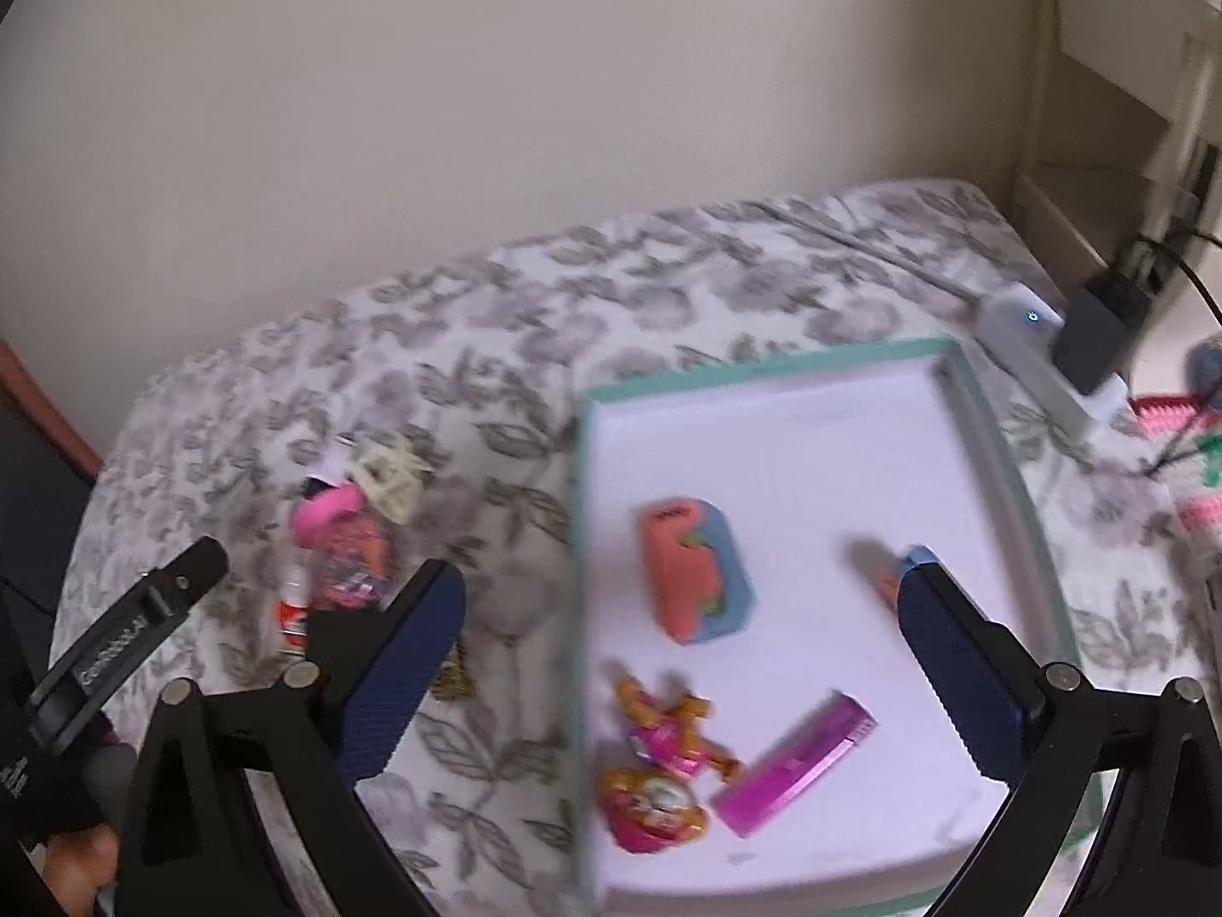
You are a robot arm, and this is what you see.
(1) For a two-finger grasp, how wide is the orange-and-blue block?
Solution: approximately 46mm
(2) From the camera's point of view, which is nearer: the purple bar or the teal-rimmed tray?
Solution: the purple bar
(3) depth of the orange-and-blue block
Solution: approximately 236mm
